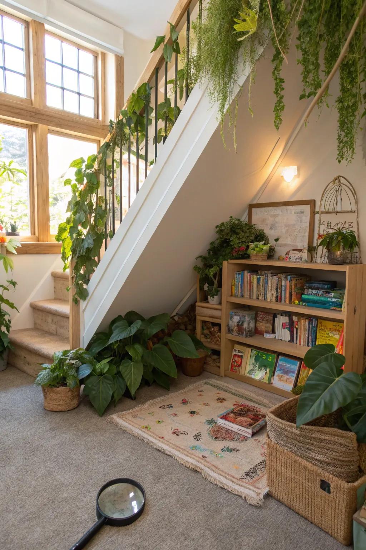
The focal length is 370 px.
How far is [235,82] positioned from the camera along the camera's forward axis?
6.72ft

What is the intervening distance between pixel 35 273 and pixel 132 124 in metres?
1.92

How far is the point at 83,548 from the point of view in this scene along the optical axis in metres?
1.38

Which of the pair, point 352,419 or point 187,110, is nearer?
point 352,419

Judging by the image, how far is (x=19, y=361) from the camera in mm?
3211

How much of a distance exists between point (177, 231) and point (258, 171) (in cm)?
85

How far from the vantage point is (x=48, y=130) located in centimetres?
384

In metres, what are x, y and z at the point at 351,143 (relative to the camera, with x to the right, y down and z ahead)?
(0.97, -0.76, 2.15)

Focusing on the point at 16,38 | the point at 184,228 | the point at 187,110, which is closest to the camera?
the point at 187,110

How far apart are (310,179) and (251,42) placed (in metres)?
1.23

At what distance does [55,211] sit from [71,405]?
2.20m

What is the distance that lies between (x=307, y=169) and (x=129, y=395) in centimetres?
217

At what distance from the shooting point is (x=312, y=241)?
2896mm

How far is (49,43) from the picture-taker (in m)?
3.81

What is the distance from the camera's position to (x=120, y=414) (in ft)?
7.85

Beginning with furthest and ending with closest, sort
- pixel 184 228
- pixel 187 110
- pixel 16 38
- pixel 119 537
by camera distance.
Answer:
1. pixel 16 38
2. pixel 184 228
3. pixel 187 110
4. pixel 119 537

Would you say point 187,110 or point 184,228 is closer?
point 187,110

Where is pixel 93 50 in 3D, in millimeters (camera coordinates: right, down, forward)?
(-1009, -2532, 4230)

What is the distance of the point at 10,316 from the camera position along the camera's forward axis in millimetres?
3350

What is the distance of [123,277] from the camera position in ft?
8.75

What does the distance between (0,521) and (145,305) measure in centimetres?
190

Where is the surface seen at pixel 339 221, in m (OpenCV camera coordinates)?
(1.14, -0.39, 2.74)

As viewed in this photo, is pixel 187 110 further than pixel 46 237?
No
